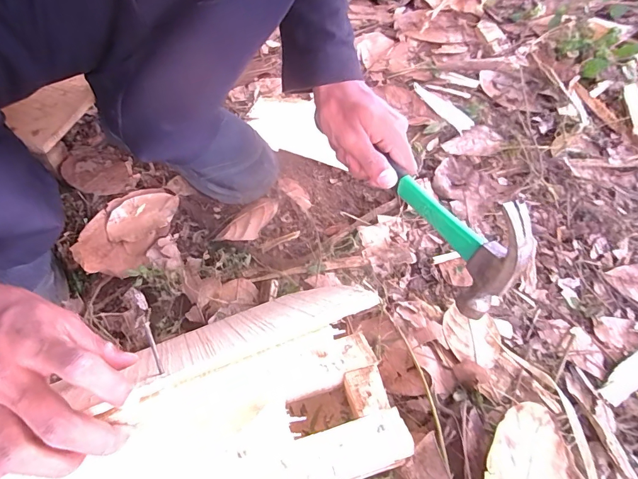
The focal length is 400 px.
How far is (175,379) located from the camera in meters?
0.246

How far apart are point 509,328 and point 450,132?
0.861 ft

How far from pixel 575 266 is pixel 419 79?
32.7 cm

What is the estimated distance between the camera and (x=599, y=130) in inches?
20.62

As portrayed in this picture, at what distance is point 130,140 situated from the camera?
40.6 centimetres

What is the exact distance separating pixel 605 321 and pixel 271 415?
322 millimetres

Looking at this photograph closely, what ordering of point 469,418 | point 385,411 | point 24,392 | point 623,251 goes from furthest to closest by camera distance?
1. point 623,251
2. point 469,418
3. point 385,411
4. point 24,392

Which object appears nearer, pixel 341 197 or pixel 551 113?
pixel 341 197

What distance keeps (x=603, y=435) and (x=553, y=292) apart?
0.421 feet

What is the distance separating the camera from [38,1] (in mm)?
281

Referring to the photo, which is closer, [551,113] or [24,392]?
[24,392]

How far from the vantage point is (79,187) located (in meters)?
0.427

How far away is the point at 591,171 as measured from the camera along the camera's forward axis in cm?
49.0

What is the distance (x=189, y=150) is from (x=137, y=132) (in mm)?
56

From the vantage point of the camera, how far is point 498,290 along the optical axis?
0.315 metres

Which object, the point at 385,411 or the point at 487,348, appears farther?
the point at 487,348

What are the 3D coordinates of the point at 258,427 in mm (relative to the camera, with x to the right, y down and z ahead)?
(-41, 125, 261)

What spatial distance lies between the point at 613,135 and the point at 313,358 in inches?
18.29

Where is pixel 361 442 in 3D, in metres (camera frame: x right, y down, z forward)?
(0.028, 0.139, 0.275)

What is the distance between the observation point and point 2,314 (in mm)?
227

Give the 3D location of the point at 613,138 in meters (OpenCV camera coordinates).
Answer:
(0.348, -0.120, 0.515)

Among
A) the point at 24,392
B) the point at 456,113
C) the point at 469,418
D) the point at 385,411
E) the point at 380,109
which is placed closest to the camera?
the point at 24,392

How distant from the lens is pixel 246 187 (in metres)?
0.438
